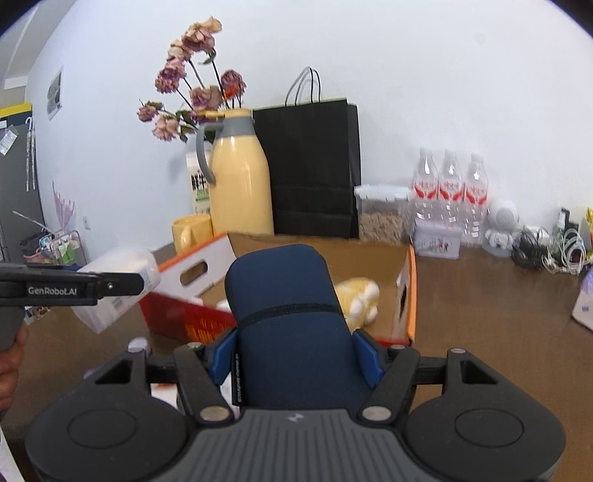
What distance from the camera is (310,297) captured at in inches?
5.18

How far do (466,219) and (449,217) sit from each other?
0.146 ft

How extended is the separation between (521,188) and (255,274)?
70.5 cm

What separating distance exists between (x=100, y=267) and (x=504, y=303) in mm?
529

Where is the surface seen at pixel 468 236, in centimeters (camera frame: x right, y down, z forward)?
(40.8, -7.5, 56.6)

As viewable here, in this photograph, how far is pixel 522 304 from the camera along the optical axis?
0.337 meters

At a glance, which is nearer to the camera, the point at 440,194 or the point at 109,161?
the point at 440,194

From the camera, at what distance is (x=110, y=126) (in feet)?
3.195

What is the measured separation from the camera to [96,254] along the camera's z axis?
1.424m

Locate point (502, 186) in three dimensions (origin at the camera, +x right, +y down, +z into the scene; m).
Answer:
(0.503, -0.200, 0.518)

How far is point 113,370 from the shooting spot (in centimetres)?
6.9

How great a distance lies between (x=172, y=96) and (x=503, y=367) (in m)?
1.144

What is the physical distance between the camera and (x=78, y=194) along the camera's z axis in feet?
4.299

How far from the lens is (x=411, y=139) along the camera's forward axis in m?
0.577

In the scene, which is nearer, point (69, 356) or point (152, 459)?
point (152, 459)

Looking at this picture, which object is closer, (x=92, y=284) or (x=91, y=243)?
(x=92, y=284)

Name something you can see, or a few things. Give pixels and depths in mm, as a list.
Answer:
- yellow-and-white plush toy [357,298]: 290 mm
- navy blue pouch [287,315]: 125 mm

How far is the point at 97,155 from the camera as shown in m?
1.088
